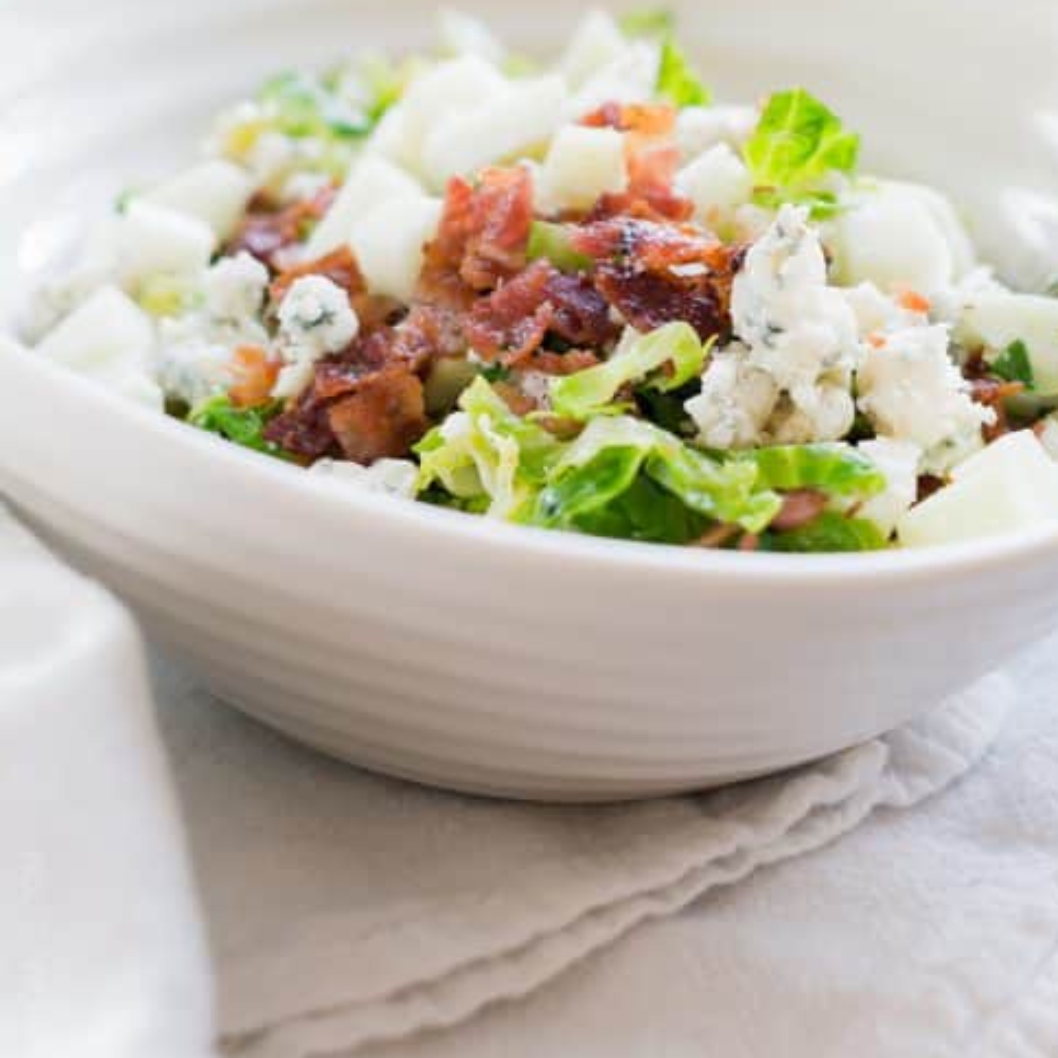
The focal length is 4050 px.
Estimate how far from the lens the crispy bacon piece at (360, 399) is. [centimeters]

50.6 centimetres

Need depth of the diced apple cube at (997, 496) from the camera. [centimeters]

48.3 centimetres

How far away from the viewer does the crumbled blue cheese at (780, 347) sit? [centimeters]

49.1 centimetres

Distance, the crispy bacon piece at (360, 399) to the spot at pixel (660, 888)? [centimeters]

7.2 centimetres

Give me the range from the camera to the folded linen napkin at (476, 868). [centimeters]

48.5 centimetres

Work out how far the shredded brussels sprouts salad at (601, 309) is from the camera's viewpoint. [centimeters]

51.0 centimetres

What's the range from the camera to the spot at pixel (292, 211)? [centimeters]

55.2 centimetres

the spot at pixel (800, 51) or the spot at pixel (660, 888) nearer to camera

the spot at pixel (660, 888)

